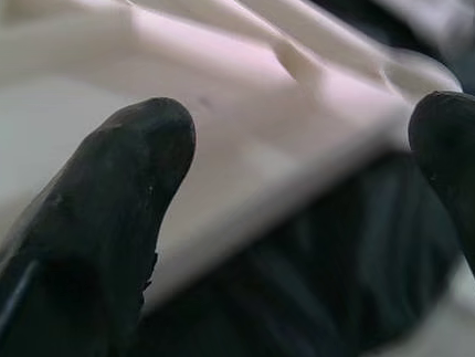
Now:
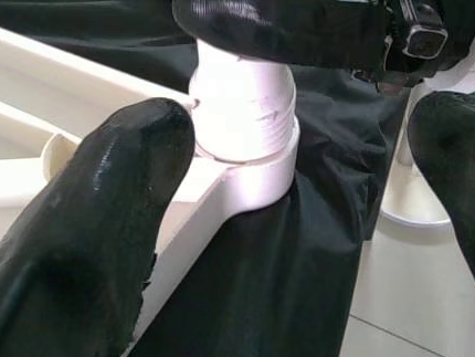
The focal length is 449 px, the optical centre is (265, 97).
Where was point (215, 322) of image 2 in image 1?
[391, 207]
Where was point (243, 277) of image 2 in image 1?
[413, 191]
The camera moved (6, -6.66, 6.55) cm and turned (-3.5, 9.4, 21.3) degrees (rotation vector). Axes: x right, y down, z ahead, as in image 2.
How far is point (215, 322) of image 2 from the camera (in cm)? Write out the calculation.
In image 1: (391, 207)
Lens distortion: small
With the camera's turn undone = (391, 207) rotated by (3.5, -9.4, -21.3) degrees = (340, 138)
Shift in y = 138 - 322 = -184 px
Pixels from centre = 138 - 97 = 41 px
Depth = (focal length × move down - pixels from centre × move ahead) / shift = (449 × (-6.66) - 41 × 6.55) / (-184) = (-2990.34 - 268.55) / (-184) = -3258.89 / (-184) = 17.7 cm
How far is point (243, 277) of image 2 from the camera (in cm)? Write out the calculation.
In image 1: (413, 191)
Lens distortion: small
With the camera's turn undone = (413, 191) rotated by (3.5, -9.4, -21.3) degrees = (353, 116)
Shift in y = 116 - 277 = -161 px
Pixels from centre = 116 - 97 = 19 px
Depth = (focal length × move down - pixels from centre × move ahead) / shift = (449 × (-6.66) - 19 × 6.55) / (-161) = (-2990.34 - 124.45) / (-161) = -3114.79 / (-161) = 19.3 cm
